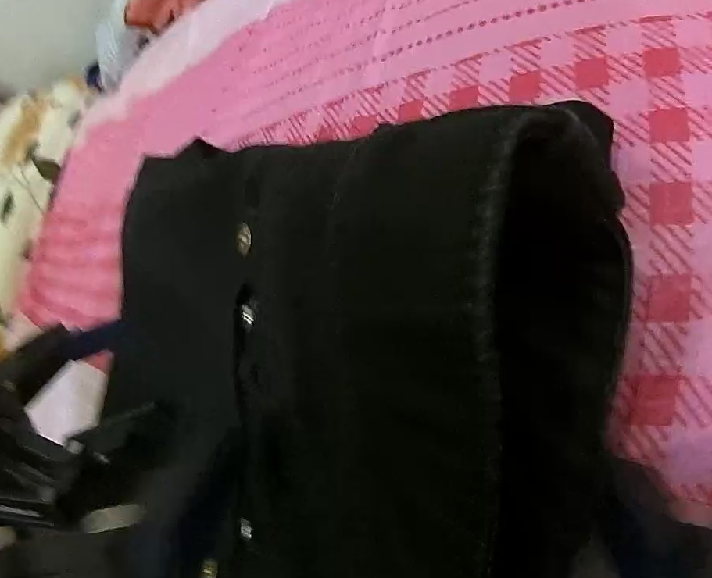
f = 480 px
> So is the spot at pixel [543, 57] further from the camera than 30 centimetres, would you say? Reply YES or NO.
NO
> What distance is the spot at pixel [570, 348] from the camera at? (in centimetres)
Around 10 centimetres
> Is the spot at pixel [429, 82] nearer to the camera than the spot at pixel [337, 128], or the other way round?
The spot at pixel [429, 82]
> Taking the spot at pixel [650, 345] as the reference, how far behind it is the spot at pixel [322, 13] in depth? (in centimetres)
Around 16 centimetres
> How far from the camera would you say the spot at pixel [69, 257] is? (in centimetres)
Around 48 centimetres
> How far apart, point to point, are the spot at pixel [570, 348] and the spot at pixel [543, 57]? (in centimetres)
Around 11 centimetres
